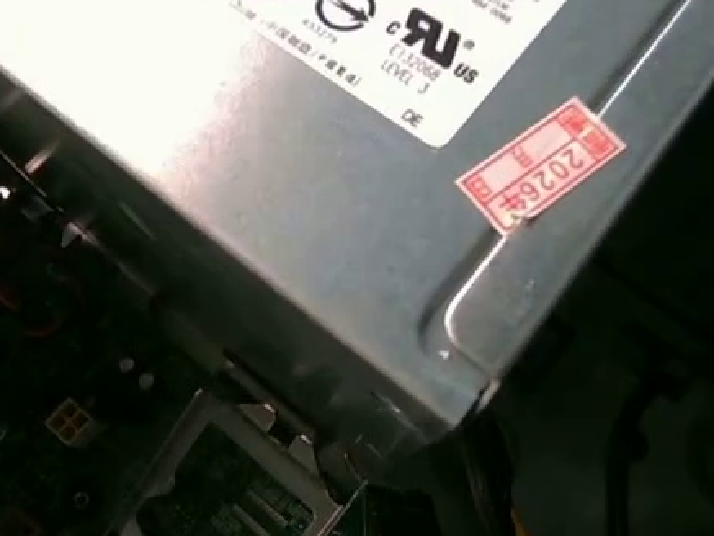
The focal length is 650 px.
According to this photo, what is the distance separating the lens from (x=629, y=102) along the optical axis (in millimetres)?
60

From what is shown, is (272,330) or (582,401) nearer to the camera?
(272,330)

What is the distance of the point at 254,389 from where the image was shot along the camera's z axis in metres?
0.193

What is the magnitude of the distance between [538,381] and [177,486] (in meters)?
0.112

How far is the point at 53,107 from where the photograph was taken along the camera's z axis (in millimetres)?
61

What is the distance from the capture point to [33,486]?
18.1 centimetres

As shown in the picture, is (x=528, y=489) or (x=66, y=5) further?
(x=528, y=489)

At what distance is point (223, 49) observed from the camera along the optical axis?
63 millimetres

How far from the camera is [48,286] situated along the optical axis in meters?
0.199

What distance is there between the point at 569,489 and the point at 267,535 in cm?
9.0

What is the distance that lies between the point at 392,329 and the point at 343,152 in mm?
17

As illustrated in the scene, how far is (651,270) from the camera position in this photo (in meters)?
0.195

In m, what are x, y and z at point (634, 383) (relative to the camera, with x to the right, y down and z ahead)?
(0.087, 0.036, 0.200)

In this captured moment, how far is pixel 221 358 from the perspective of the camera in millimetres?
195

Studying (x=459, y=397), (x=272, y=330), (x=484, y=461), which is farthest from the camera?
(x=484, y=461)

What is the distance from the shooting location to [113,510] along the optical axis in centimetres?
17.9

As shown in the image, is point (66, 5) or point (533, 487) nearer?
point (66, 5)

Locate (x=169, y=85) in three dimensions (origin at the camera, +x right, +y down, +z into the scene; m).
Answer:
(-0.018, -0.017, 0.061)

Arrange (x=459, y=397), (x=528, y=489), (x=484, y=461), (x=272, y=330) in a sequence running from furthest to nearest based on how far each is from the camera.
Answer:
1. (x=528, y=489)
2. (x=484, y=461)
3. (x=272, y=330)
4. (x=459, y=397)

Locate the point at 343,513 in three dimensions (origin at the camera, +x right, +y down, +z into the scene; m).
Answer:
(-0.004, 0.068, 0.179)

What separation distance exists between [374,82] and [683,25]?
31 mm
